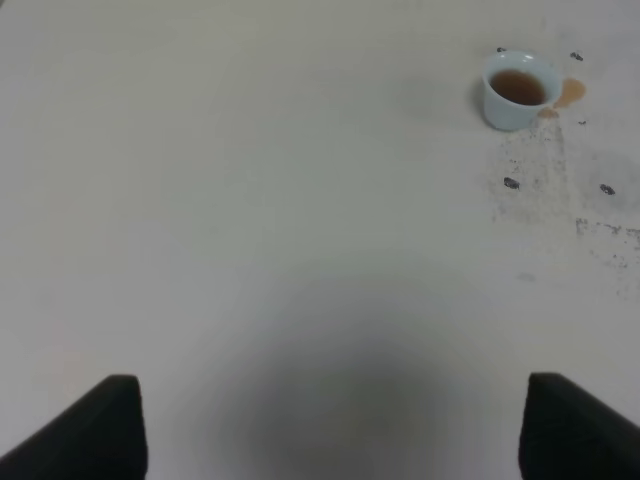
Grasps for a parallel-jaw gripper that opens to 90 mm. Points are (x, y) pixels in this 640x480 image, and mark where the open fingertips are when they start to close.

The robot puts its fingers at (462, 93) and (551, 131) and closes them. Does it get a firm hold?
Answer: Yes

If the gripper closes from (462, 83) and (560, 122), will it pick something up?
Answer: Yes

